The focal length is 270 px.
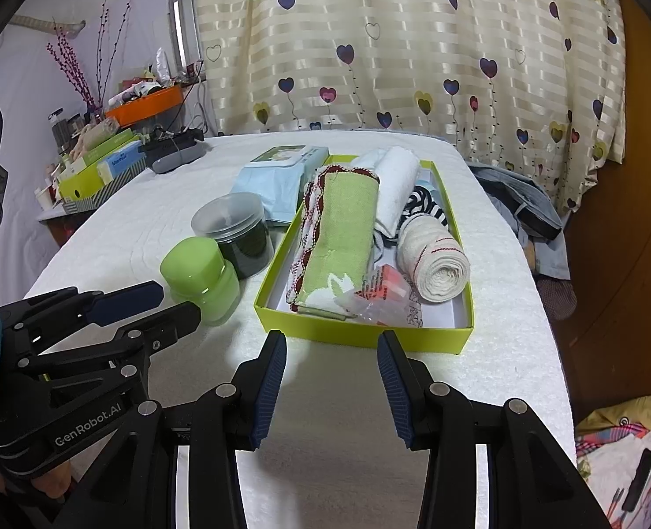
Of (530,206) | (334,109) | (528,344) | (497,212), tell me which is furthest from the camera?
(334,109)

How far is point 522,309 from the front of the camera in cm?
19.4

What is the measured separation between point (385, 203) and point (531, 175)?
32.04 inches

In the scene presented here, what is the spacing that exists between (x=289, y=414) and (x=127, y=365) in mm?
109

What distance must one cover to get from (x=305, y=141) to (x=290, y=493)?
0.574 m

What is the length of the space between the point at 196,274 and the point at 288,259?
3.32 inches

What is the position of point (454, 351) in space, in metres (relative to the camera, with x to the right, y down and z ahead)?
(0.091, 0.061, 0.170)

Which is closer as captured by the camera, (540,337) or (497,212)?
(540,337)

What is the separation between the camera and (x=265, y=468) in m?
0.129

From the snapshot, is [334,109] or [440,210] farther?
[334,109]

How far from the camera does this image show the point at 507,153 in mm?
685

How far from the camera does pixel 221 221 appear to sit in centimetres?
22.7

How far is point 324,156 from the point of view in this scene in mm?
346

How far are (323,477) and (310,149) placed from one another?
13.49 inches

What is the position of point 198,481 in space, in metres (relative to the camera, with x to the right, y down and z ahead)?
(-0.029, 0.049, 0.042)

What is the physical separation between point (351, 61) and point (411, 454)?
842 mm

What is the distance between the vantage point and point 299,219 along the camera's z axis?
26.4cm

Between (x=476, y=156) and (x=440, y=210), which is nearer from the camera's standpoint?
(x=440, y=210)

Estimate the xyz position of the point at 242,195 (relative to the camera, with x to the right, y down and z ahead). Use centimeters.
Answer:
(-8.1, -6.7, 25.1)

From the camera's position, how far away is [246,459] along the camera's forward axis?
133 millimetres

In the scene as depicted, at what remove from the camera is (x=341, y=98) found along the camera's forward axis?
0.692 meters

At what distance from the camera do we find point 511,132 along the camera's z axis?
62.4cm

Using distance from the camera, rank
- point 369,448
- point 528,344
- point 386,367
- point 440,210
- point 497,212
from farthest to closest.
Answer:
1. point 497,212
2. point 440,210
3. point 528,344
4. point 369,448
5. point 386,367
